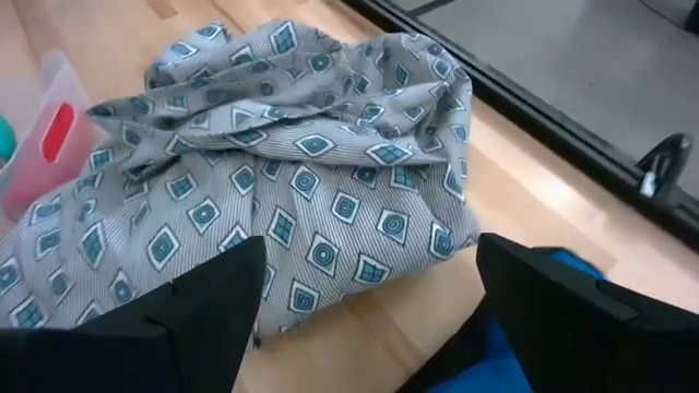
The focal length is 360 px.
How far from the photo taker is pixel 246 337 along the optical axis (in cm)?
8.9

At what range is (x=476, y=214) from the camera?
0.30 metres

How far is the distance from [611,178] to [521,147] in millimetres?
76

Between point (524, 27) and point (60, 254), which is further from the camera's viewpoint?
point (524, 27)

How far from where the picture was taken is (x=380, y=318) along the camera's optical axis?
24.9 centimetres

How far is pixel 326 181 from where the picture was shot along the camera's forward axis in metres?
0.21

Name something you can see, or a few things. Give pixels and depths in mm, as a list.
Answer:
- grey patterned cloth (295, 187): 203 mm

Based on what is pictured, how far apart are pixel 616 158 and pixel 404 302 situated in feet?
0.74

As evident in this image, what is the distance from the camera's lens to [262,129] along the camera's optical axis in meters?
0.21

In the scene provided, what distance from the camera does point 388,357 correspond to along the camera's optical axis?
0.24 metres

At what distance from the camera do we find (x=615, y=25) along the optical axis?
1935 mm

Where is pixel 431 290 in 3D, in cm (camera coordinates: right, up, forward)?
(6.3, -7.1, 26.3)

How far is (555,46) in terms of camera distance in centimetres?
183.4

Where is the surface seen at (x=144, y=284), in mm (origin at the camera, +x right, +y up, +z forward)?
(-106, -47, 186)

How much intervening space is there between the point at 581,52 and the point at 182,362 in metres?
2.26

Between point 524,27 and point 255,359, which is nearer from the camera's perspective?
point 255,359

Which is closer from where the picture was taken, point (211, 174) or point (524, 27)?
point (211, 174)

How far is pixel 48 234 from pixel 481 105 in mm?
372
